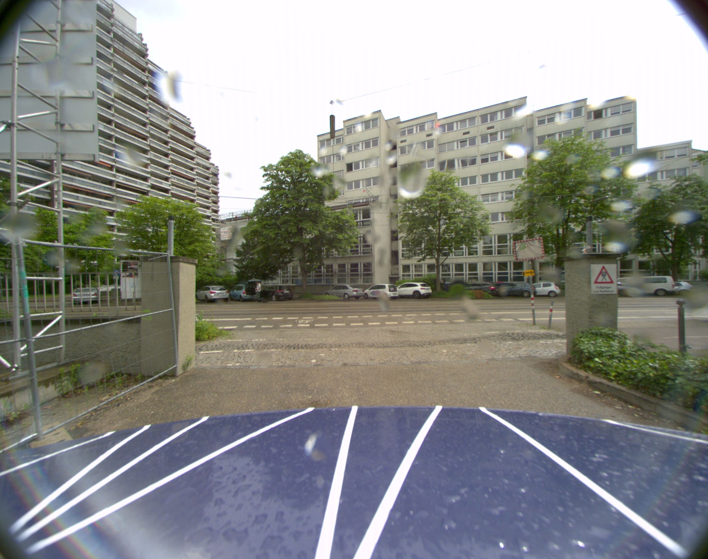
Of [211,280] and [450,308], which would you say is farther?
[211,280]

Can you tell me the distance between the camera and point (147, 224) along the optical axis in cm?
2390

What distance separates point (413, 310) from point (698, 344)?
33.1 ft

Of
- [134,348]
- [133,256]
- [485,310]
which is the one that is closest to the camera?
[134,348]

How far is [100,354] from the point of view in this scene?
3924mm

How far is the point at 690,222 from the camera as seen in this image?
77.2ft

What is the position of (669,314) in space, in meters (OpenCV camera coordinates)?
(15.55, 1.57, 12.31)

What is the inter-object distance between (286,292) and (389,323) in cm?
1399

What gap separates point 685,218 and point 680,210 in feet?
9.45

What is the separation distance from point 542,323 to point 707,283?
226 inches

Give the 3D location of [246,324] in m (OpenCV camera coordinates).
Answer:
(-4.75, 1.86, 10.84)

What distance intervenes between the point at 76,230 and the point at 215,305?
29.5m

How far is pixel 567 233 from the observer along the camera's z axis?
24273mm

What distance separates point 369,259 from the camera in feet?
105

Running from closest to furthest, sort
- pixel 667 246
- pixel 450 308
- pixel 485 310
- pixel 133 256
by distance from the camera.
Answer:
pixel 485 310 → pixel 450 308 → pixel 133 256 → pixel 667 246

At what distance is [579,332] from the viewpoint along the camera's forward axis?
175 inches

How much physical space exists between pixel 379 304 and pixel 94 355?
16.5m

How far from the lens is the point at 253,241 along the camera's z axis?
26.3m

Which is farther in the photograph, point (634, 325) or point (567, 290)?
point (634, 325)

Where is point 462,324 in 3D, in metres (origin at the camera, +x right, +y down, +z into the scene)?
(4.42, 1.75, 10.30)

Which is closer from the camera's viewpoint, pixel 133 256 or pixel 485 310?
pixel 485 310

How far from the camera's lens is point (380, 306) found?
57.0 feet

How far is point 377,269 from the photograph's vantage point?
32246mm
